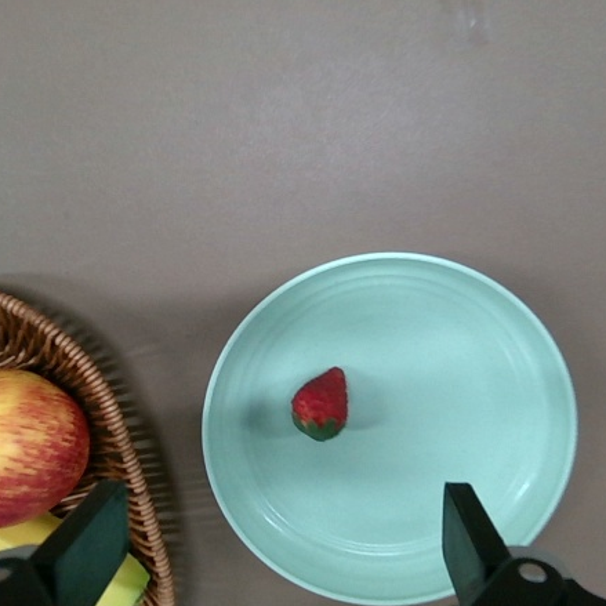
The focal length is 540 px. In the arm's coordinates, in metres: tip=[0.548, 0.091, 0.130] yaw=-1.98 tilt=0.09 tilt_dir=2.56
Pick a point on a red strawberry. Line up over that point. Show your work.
Red strawberry: at (320, 402)
Where the gripper would land: (305, 361)
Offset right in the picture ≈ 0.008 m
Offset up in the picture ≈ -0.012 m
Picture right, in the arm's axes = (cos(yaw), sin(yaw)) = (cos(-1.98), sin(-1.98)) = (-0.398, -0.917)
Picture up, in the arm's axes = (-sin(yaw), cos(yaw)) = (0.917, -0.398)
Move = offset right × picture right + offset up × picture up = 0.008 × (-0.398, -0.917) + (-0.012) × (0.917, -0.398) = (-0.014, -0.003) m
Target = tip + move = (0.548, 0.091) + (-0.014, -0.003) = (0.534, 0.088) m
Length of the move = √((-0.014)² + (-0.003)²) = 0.014 m
Lined up before moving (within 0.02 m)? 0.014 < 0.02, so yes
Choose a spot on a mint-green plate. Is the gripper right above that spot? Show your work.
Mint-green plate: at (461, 392)
Where the gripper would land: (305, 361)
Offset right in the picture ≈ 0.087 m
Offset up in the picture ≈ -0.019 m
Picture right, in the arm's axes = (cos(yaw), sin(yaw)) = (cos(-1.98), sin(-1.98)) = (-0.398, -0.917)
Picture up, in the arm's axes = (-sin(yaw), cos(yaw)) = (0.917, -0.398)
Move = offset right × picture right + offset up × picture up = 0.087 × (-0.398, -0.917) + (-0.019) × (0.917, -0.398) = (-0.052, -0.072) m
Target = tip + move = (0.548, 0.091) + (-0.052, -0.072) = (0.496, 0.019) m
Length of the move = √((-0.052)² + (-0.072)²) = 0.089 m
Lined up (within 0.02 m)? 0.089 ≥ 0.02, so no
